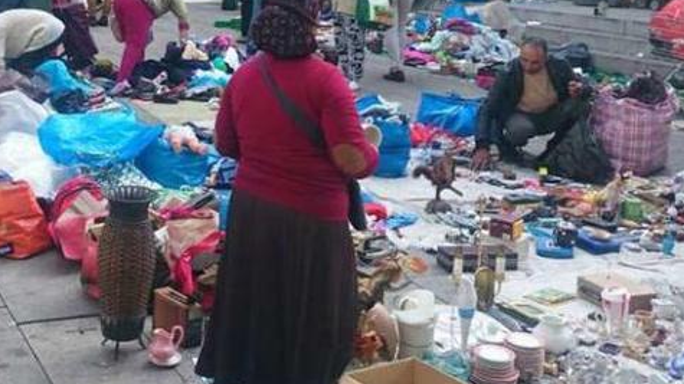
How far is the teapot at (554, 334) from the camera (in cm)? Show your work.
Endpoints: (542, 315), (567, 352)
Physical size ≈ 19.3 cm
Size in the image = √((567 - 542)² + (352 - 315)²) = 45 px
Focal length ≈ 1060 px
Depth = focal length × physical size / size in the image = 1060 × 19.3 / 45 = 454.6 cm
